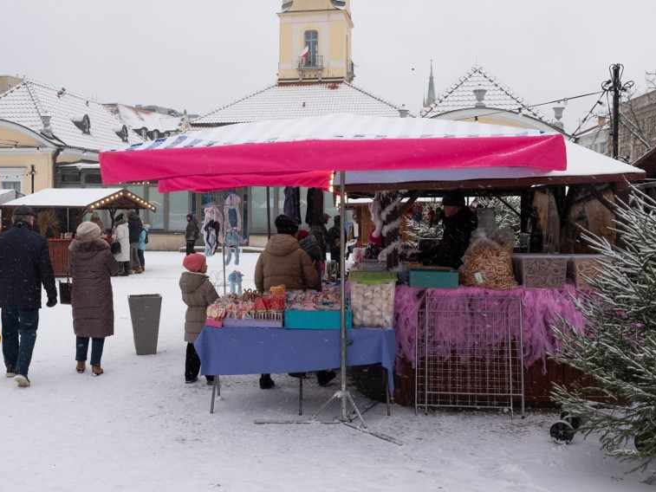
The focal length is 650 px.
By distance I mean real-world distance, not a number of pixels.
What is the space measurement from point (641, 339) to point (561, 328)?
3.12ft

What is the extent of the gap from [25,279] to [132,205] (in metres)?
13.4

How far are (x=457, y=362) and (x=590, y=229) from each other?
6.54ft

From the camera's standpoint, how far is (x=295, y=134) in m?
5.08

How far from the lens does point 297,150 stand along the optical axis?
470cm

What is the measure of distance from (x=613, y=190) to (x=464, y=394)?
2.27 m

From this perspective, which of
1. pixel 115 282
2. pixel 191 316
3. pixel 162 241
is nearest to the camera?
pixel 191 316

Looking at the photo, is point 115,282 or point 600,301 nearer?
point 600,301

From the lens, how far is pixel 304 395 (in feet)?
20.6

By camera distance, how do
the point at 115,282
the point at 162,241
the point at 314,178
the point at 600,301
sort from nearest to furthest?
the point at 600,301 < the point at 314,178 < the point at 115,282 < the point at 162,241

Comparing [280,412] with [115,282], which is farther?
[115,282]

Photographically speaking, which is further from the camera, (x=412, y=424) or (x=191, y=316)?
(x=191, y=316)

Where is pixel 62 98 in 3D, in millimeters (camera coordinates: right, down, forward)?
(-14238, -7933, 34967)

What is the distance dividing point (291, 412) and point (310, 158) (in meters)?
2.34

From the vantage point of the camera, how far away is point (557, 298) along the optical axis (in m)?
5.48

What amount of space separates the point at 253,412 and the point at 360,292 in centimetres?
144

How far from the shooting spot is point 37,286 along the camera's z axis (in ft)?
21.6

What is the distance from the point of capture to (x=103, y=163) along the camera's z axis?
5129 mm

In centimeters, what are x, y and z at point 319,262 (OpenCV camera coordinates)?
(-12, 24, 912)

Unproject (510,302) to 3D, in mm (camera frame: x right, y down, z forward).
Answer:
(1531, 475, 5494)

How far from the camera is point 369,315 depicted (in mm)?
5469

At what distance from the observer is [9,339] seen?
22.1ft

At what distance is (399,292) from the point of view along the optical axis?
5.60 meters
